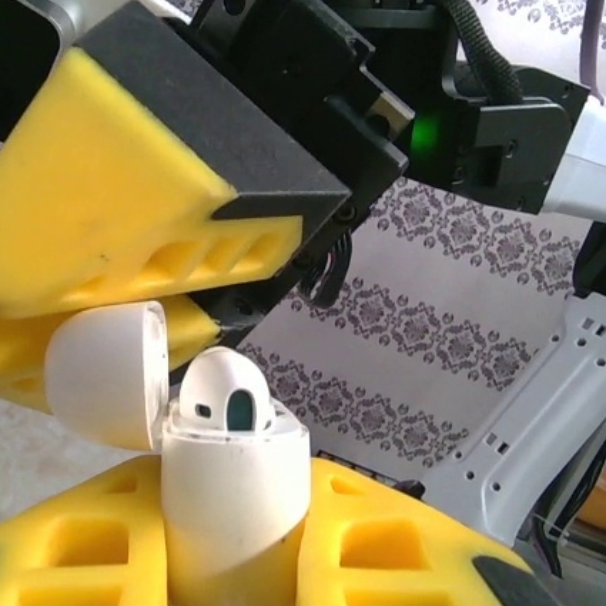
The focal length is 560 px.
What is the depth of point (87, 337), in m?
0.07
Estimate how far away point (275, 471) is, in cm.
6.8
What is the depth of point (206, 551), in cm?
6.6
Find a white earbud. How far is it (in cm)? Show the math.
Pixel: (226, 397)
Endpoints: (180, 389), (268, 389)
Apparent size = 268 − 180 = 88 px
True size ≈ 1.2 cm
Distance = focal length × true size / apparent size = 560 × 1.2 / 88 = 7.6 cm
